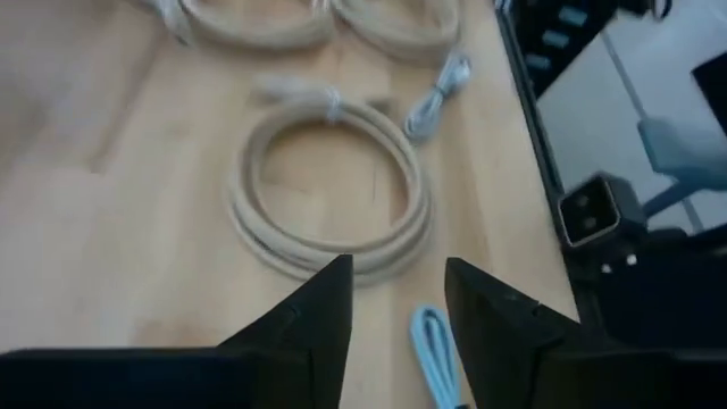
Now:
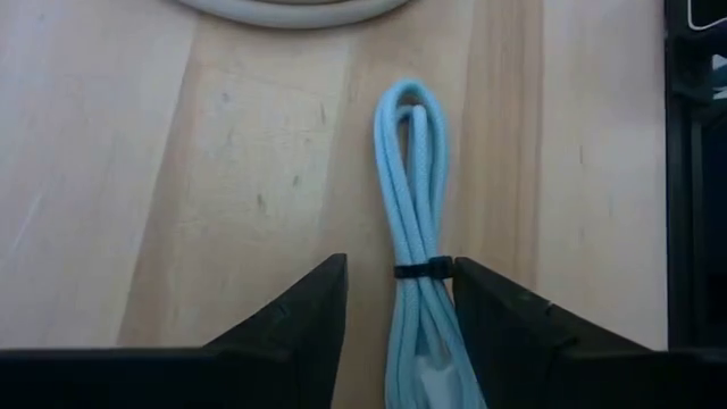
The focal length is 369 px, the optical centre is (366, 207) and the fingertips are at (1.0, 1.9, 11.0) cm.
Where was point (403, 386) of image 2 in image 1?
out of view
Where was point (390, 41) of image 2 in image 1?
[410, 283]
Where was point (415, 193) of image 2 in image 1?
[441, 370]
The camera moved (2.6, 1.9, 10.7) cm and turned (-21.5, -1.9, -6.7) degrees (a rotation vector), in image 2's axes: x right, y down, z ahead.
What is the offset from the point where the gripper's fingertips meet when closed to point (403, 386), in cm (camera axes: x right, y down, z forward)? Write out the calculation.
Match in image 1: out of view, so can't triangulate
Depth ≈ 10.3 cm
Right of the camera = (x − centre x) × depth ÷ focal length = (403 − 366) × 10.3 ÷ 369 = 1.0 cm
Down from the camera = (y − centre y) × depth ÷ focal length = (386 − 207) × 10.3 ÷ 369 = 5.0 cm
From the fingertips = (right, down, depth) − fingertips = (1.0, 5.0, 10.3) − (1.0, 1.9, 11.0) = (0.0, 3.1, -0.7) cm
Between the fingers? no
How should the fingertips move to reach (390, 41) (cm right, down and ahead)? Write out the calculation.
Match in image 1: (410, 283)
Lens distortion: small
Corrected for the turn = (410, 283) rotated by (21.5, 1.9, 6.7) degrees = (421, 149)
Parallax in y = 149 − 41 = 108 px
Pixels from centre = 149 − 207 = -58 px
Depth = (focal length × move down − pixels from centre × move ahead) ÷ parallax = (369 × 1.9 − (-58) × 10.7) ÷ 108 = (701.1 − (-620.6)) ÷ 108 = 1321.7 ÷ 108 = 12.2 cm
Right of the camera = (x − centre x) × depth ÷ focal length = (390 − 366) × 12.2 ÷ 369 = 0.8 cm
Down from the camera = (y − centre y) × depth ÷ focal length = (41 − 207) × 12.2 ÷ 369 = -5.5 cm
From the fingertips = (right, down, depth) − fingertips = (0.8, -5.5, 12.2) − (1.0, 1.9, 11.0) = (-0.2, -7.4, 1.2) cm
Between the fingers? no
